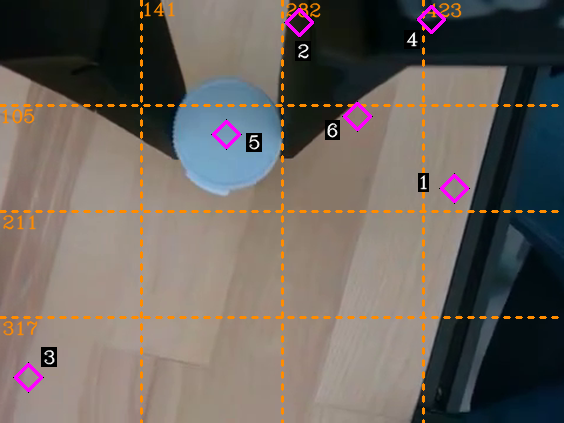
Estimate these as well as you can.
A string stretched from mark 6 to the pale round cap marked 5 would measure 85 mm.
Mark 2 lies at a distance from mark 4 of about 42 mm.
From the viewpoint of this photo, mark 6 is 158 mm away.
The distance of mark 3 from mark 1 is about 191 mm.
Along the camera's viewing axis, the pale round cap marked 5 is 89 mm out.
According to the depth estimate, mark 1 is 164 mm from the camera.
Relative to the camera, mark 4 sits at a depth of 36 mm.
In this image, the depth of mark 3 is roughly 148 mm.
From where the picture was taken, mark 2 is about 72 mm away.
